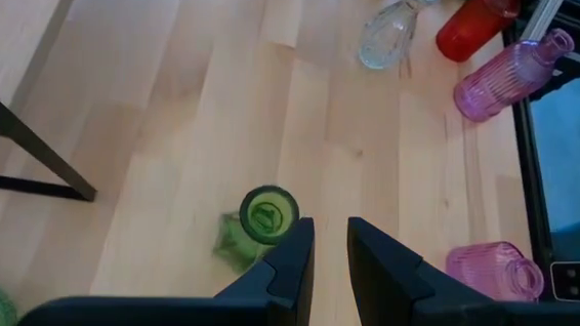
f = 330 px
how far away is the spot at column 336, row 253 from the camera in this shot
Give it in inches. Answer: around 13.0 inches
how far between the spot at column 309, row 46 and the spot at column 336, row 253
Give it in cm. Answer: around 24.9 centimetres
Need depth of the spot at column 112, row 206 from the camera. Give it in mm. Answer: around 294 millimetres
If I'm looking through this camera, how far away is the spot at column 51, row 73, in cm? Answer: around 32.1 centimetres
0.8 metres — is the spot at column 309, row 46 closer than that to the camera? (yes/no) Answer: yes
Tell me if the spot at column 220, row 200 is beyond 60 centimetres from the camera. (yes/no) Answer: no
